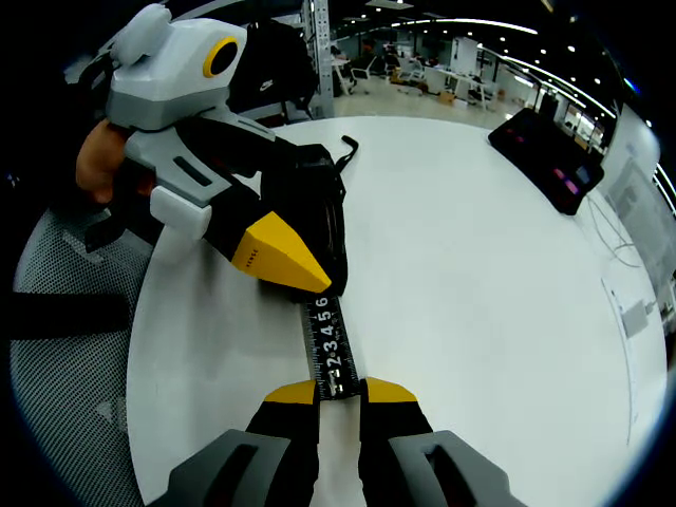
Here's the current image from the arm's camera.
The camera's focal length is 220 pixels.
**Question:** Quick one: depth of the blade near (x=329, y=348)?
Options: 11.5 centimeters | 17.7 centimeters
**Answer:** 11.5 centimeters

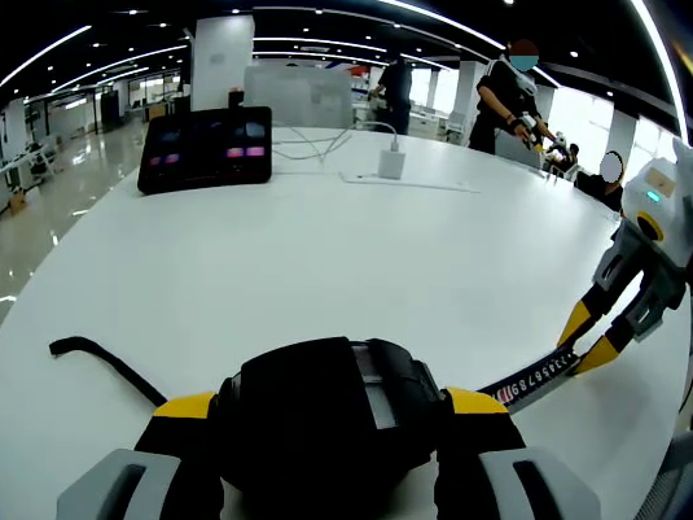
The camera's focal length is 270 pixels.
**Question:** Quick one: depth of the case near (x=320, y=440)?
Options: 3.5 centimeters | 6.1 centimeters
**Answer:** 6.1 centimeters

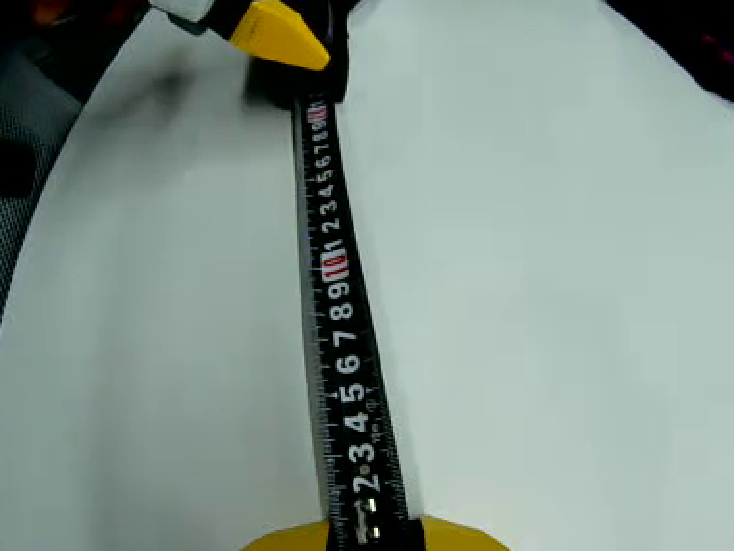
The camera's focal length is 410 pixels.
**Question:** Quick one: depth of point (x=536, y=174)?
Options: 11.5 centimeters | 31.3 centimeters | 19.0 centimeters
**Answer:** 19.0 centimeters

